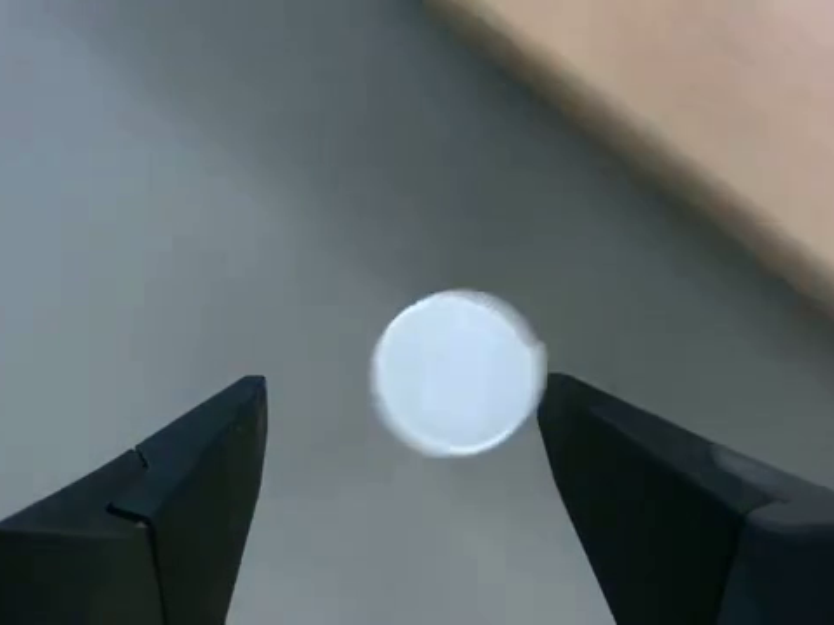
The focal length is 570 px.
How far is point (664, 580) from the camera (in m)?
0.071
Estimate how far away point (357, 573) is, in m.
0.154
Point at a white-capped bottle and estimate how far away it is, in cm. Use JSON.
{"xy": [457, 372], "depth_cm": 9.0}
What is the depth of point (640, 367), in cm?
14.1
